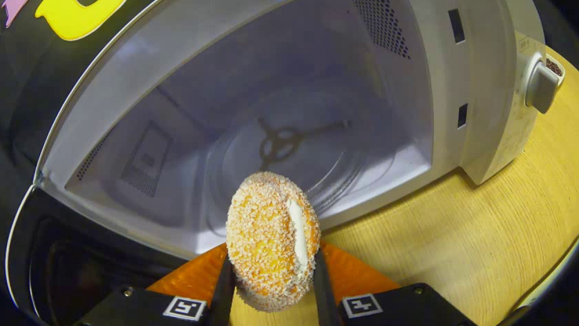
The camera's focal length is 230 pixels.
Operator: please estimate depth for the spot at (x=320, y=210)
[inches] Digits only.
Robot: 7.9
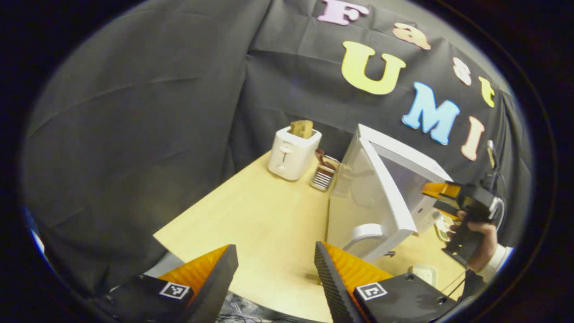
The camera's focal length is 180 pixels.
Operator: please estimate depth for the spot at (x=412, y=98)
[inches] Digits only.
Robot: 28.3
